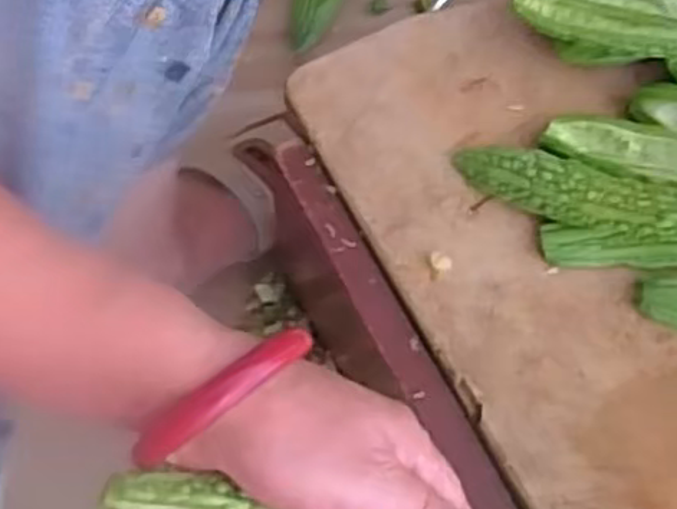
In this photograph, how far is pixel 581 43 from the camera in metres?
0.478

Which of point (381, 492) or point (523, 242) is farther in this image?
point (523, 242)

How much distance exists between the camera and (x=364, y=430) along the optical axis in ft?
1.049

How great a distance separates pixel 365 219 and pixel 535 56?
132 mm

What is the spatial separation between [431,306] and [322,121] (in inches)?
4.52

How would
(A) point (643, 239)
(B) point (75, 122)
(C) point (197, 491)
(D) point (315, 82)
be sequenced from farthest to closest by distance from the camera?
(D) point (315, 82), (A) point (643, 239), (B) point (75, 122), (C) point (197, 491)

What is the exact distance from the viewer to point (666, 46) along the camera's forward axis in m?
0.462

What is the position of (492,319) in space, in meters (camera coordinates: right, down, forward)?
(0.074, 0.031, 0.456)

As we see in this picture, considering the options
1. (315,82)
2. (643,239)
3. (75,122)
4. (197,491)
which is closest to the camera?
(197,491)

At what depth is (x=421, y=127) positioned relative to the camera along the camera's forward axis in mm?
493

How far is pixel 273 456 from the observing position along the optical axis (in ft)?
0.998

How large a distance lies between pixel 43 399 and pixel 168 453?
0.157 feet

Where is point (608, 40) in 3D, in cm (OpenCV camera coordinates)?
(13.7, -10.8, 47.2)

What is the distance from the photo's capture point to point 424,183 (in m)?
0.480

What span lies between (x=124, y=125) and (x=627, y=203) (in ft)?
0.777

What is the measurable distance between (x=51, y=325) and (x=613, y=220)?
0.269 meters

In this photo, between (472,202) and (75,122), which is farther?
(472,202)

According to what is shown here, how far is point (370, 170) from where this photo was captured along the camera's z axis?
483 millimetres

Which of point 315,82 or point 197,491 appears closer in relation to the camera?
point 197,491

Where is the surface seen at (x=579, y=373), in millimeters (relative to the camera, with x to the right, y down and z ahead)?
(114, 56, 448)

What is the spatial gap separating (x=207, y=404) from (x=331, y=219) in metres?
0.195

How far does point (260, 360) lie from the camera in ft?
1.024

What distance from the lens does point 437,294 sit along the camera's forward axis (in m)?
0.459
